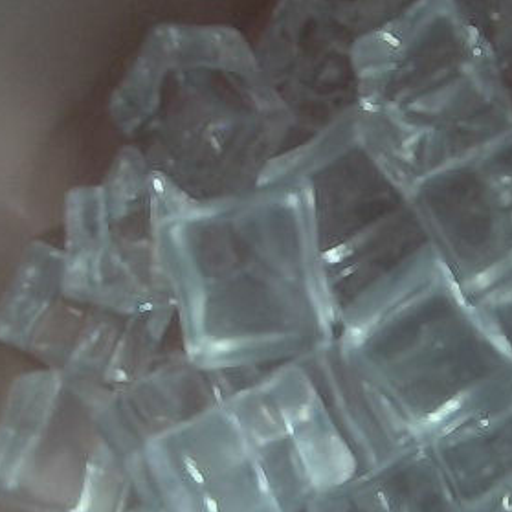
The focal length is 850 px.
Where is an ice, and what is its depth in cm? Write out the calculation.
Location: (241, 263)
Opposite edges: (231, 197), (260, 363)
Apparent size = √((260 - 231)² + (363 - 197)²) = 169 px
Physical size ≈ 2.8 cm
Depth = focal length × physical size / apparent size = 850 × 2.8 / 169 = 14.1 cm
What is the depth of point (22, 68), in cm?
12.0
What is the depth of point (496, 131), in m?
0.132
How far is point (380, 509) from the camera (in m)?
0.145
